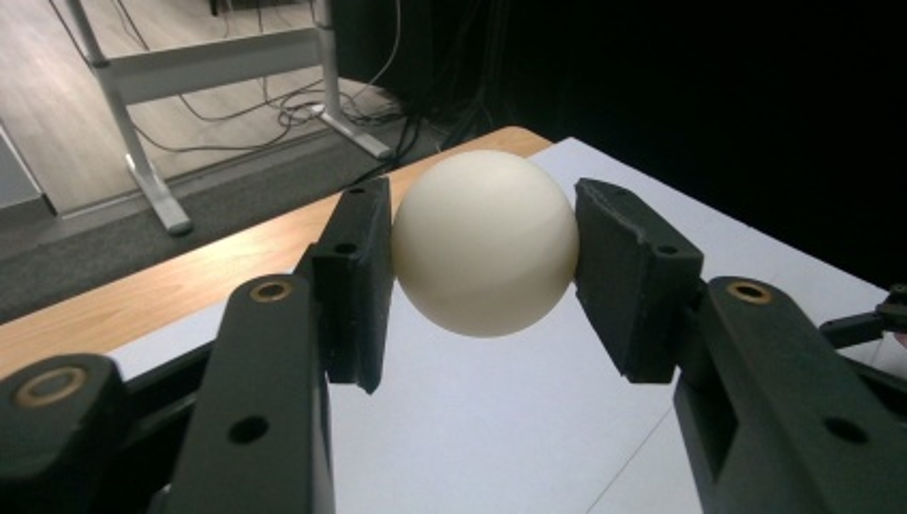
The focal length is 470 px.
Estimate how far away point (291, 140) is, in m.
1.997
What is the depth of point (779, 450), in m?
0.053
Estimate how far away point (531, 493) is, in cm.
28.5
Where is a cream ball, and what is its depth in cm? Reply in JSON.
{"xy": [484, 243], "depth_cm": 9.7}
